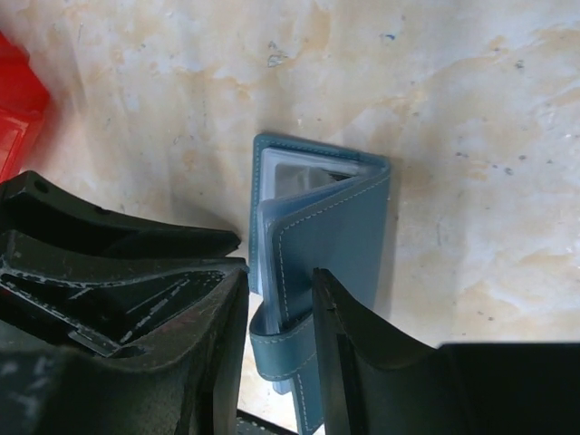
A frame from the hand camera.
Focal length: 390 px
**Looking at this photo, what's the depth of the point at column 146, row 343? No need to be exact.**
That's 3 in.

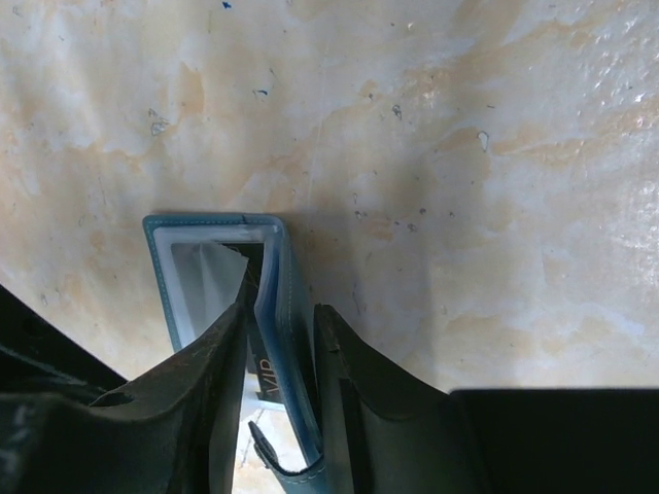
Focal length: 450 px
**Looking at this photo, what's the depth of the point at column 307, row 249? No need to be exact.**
That's 8 in.

